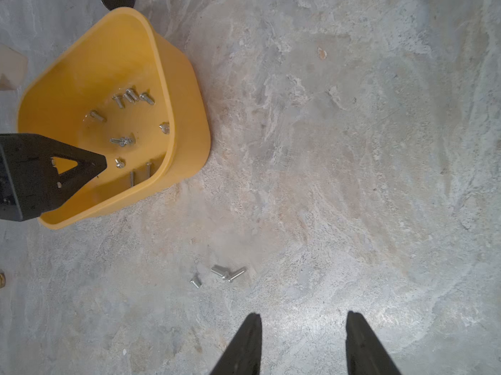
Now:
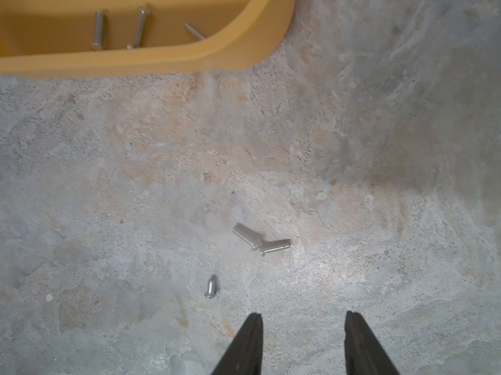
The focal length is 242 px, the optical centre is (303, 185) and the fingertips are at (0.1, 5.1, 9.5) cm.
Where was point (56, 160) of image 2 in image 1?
[121, 256]
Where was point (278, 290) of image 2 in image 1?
[248, 306]
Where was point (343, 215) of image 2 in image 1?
[270, 240]
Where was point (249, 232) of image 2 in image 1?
[221, 268]
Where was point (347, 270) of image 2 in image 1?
[283, 277]
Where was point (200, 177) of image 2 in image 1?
[190, 242]
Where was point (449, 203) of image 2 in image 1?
[326, 210]
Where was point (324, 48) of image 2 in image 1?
[232, 148]
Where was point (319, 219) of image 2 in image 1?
[257, 247]
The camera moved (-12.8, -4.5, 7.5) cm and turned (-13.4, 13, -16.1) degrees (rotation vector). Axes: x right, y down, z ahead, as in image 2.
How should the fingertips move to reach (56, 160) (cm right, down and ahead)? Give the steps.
Same point in image 1: (121, 256)
Lens distortion: small
With the camera's turn undone = (121, 256) rotated by (13.4, -13, 16.1) degrees = (12, 135)
Shift in x = 12 - 56 = -44 px
Pixels from centre = 12 - 303 = -291 px
Depth = (focal length · move right - pixels from centre · move ahead) / shift = (242 · (-12.8) - (-291) · 7.5) / (-44) = (-3097.6 - (-2182.5)) / (-44) = -915.1 / (-44) = 20.8 cm
Right of the camera ≈ -21.4 cm
Down from the camera ≈ -2.1 cm
From the fingertips = (right, down, depth) - fingertips = (-21.4, -2.1, 20.8) - (0.1, 5.1, 9.5) = (-21.5, -7.2, 11.3) cm
Would closing now pinch that exact spot? no
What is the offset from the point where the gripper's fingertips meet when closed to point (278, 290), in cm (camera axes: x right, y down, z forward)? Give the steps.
Same point in image 1: (248, 306)
Lens distortion: small
With the camera's turn undone = (248, 306) rotated by (13.4, -13, 16.1) degrees = (168, 222)
Shift in x = 168 - 278 = -110 px
Pixels from centre = 168 - 303 = -135 px
Depth = (focal length · move right - pixels from centre · move ahead) / shift = (242 · (-12.8) - (-135) · 7.5) / (-110) = (-3097.6 - (-1012.5)) / (-110) = -2085.1 / (-110) = 19.0 cm
Right of the camera ≈ -2.0 cm
Down from the camera ≈ 7.7 cm
From the fingertips = (right, down, depth) - fingertips = (-2.0, 7.7, 19.0) - (0.1, 5.1, 9.5) = (-2.1, 2.6, 9.5) cm
Would closing now pinch that exact spot? no
